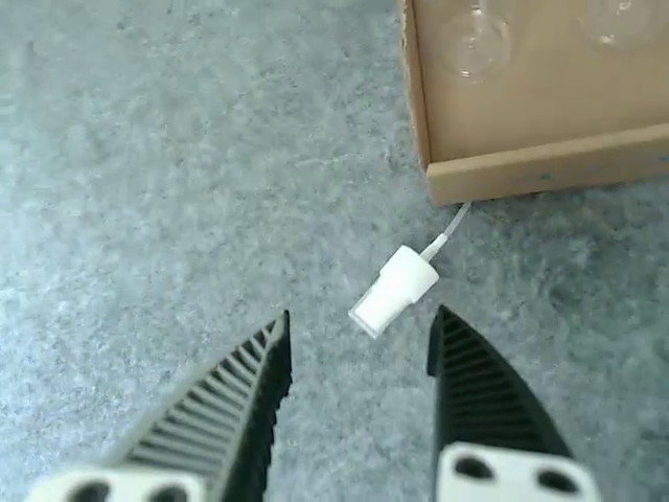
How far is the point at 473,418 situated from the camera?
0.281ft

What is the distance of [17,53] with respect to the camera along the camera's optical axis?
34.6 centimetres

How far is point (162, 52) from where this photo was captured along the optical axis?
30.5cm

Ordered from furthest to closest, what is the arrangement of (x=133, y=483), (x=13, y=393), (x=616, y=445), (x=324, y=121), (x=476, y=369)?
1. (x=13, y=393)
2. (x=324, y=121)
3. (x=616, y=445)
4. (x=476, y=369)
5. (x=133, y=483)

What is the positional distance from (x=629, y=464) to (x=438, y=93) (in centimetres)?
18.8

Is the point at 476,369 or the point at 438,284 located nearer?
the point at 476,369

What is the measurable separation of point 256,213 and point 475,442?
0.665ft

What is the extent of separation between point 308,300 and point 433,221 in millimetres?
75

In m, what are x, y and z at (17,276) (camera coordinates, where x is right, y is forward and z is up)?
(-0.205, 0.307, -0.016)

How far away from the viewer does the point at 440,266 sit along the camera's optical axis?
0.751ft

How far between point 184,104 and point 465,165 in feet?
0.626

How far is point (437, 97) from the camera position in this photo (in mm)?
241

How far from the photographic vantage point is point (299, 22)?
27.8cm

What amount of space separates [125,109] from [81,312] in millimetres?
131

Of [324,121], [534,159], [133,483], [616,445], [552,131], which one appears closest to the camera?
[133,483]

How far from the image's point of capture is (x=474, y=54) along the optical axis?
0.785ft

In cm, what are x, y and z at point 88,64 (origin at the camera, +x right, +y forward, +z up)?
(-16.7, 32.3, 12.8)

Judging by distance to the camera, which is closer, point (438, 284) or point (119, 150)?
point (438, 284)

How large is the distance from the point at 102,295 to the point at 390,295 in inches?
7.03

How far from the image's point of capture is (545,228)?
0.218 m

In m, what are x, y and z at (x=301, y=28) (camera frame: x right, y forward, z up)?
(-0.018, 0.277, 0.131)

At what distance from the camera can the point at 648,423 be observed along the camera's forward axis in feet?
0.636

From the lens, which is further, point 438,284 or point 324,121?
point 324,121
